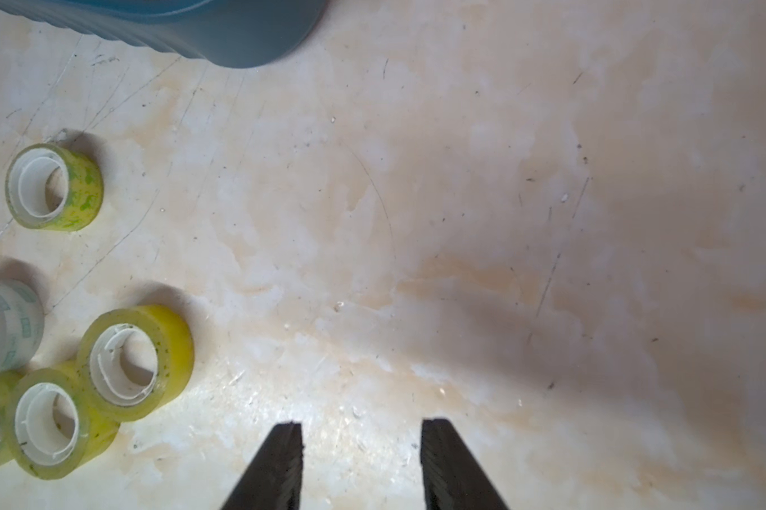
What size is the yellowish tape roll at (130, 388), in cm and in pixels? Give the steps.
Physical span: about 4.5 cm
Opposite edges: (123, 309), (151, 411)
Span in the image = sqrt((151 - 123)^2 + (411 - 309)^2) = 106 px
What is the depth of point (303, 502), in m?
0.173
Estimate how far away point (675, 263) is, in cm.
15.5
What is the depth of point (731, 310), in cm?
15.1
